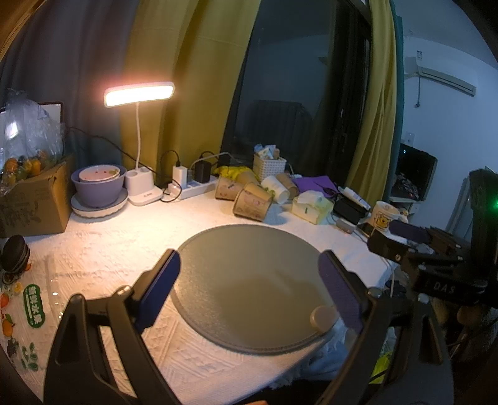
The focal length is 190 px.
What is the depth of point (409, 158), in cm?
140.9
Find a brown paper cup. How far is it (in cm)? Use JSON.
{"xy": [249, 206], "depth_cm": 48.1}
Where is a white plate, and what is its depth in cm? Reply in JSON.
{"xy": [85, 211], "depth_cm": 32.9}
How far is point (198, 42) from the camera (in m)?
0.388
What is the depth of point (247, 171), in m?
0.669
